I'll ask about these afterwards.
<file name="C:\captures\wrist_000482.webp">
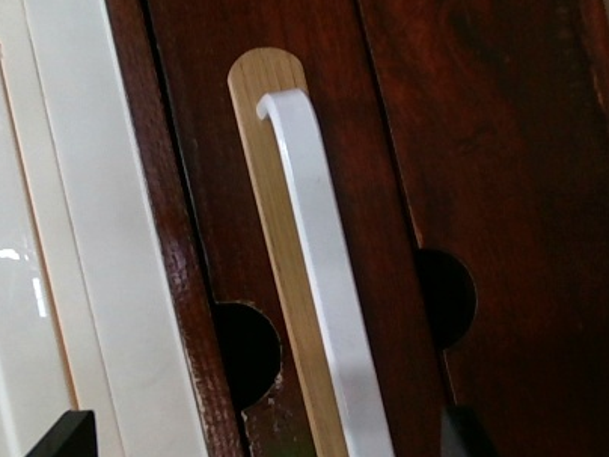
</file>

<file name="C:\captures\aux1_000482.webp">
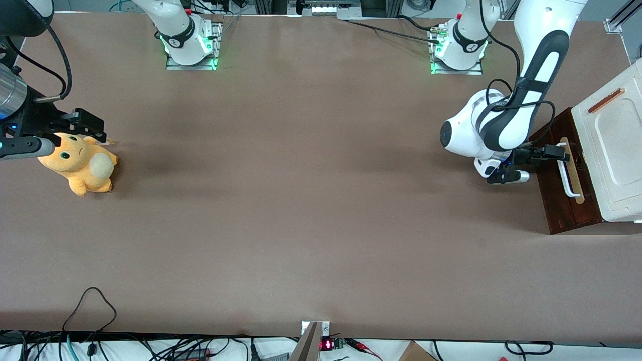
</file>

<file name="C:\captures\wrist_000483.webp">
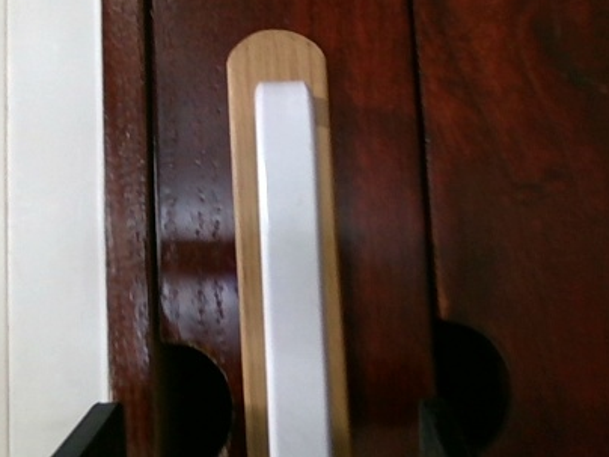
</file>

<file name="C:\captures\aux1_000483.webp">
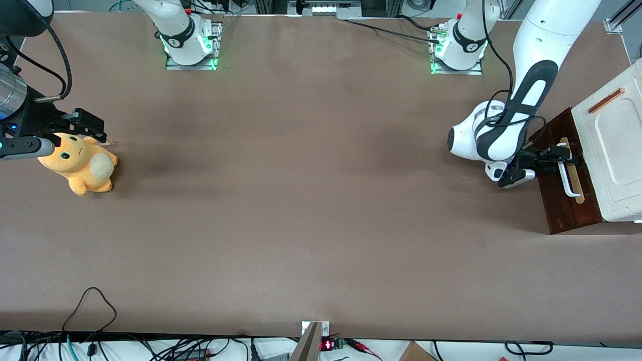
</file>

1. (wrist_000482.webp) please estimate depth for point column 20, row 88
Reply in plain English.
Roughly 209 millimetres from the viewpoint.
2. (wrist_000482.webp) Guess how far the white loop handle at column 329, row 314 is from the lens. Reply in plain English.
Estimated at 196 millimetres.
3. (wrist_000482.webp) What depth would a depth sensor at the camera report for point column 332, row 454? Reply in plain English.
About 225 millimetres from the camera.
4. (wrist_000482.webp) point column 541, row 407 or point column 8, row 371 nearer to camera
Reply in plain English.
point column 8, row 371
